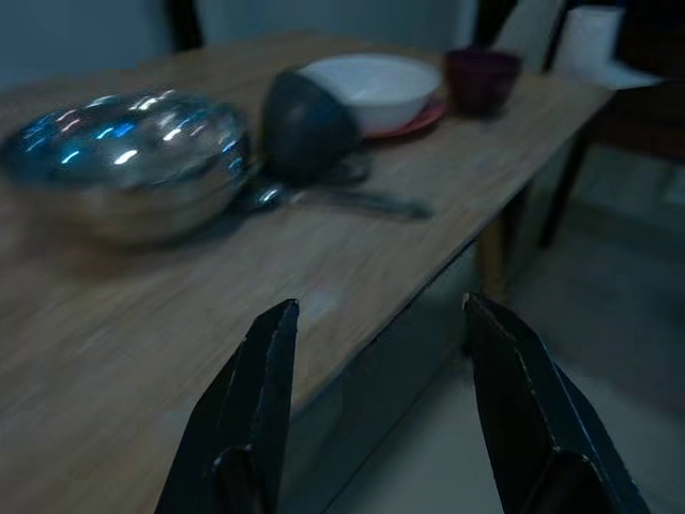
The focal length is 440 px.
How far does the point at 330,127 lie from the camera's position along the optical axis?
14.85 inches

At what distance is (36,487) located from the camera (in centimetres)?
19.1

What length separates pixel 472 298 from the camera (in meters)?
0.10

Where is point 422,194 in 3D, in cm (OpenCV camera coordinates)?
(6.7, -5.1, 37.7)

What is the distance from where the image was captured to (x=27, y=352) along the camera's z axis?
249 millimetres

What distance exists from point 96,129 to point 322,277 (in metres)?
0.22

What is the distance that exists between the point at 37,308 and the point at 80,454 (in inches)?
4.63

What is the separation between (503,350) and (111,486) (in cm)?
18.8

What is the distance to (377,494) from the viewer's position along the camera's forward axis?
80.4 centimetres

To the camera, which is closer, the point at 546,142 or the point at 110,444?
the point at 110,444

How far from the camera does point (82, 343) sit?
0.832 ft

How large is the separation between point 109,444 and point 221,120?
0.804ft

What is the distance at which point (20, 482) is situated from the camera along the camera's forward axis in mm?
193

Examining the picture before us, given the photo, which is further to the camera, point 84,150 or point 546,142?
point 546,142

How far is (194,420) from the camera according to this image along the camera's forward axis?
7.0 centimetres

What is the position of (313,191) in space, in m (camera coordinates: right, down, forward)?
(-0.027, -0.055, 0.382)

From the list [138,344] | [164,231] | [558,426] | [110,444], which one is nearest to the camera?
[558,426]

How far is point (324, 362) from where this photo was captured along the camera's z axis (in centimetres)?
24.4

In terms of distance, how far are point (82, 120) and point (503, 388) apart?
376 mm

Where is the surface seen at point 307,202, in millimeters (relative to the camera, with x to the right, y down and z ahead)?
(-30, -43, 368)

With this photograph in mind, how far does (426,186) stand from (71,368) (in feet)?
0.96

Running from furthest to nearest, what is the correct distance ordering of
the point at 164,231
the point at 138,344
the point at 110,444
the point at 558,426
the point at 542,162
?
the point at 542,162 → the point at 164,231 → the point at 138,344 → the point at 110,444 → the point at 558,426

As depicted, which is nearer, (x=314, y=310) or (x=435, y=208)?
(x=314, y=310)
